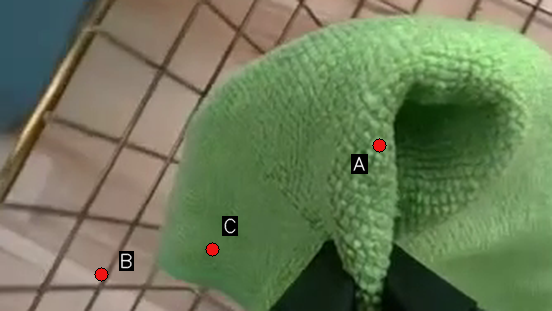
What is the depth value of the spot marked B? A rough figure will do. 28 cm
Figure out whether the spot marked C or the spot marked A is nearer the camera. the spot marked A
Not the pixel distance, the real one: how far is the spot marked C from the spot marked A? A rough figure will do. 6 cm
